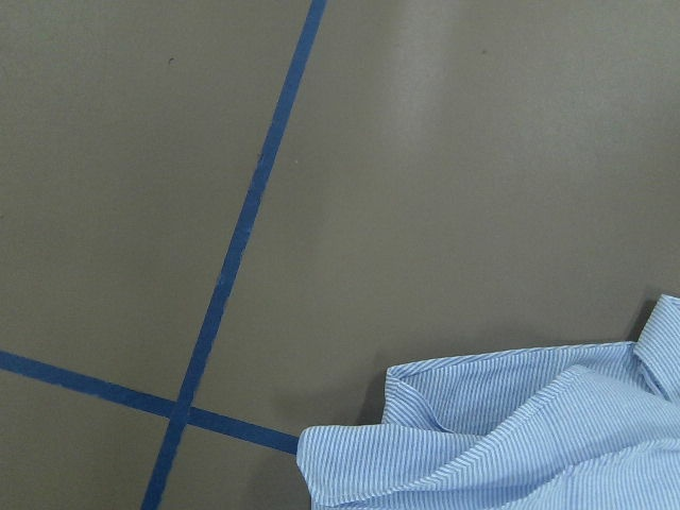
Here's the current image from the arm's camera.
- Of the spot at x=114, y=55 and the spot at x=83, y=468, which is a longer way from the camera? Answer in a sentence.
- Of the spot at x=114, y=55 and the spot at x=83, y=468, the one with the larger depth is the spot at x=114, y=55.
- how far away is the spot at x=164, y=87 from the camera in this shot
Answer in a sentence.
- The estimated depth of the spot at x=164, y=87 from the camera is 32.2cm.
- Let me know whether the spot at x=321, y=296 is farther from the camera than 10cm. Return a boolean.
- true
- Check whether the distance from the camera to the spot at x=186, y=109 is below 20cm. Return a boolean.
- false
- Compute the norm of the vector from the spot at x=114, y=55 to the spot at x=83, y=468. Answer in a sentence.
- The vector from the spot at x=114, y=55 to the spot at x=83, y=468 has a length of 25.5cm.
- please estimate depth for the spot at x=234, y=189
Answer in a sentence.
- Looking through the camera, the spot at x=234, y=189 is about 31.3cm away.
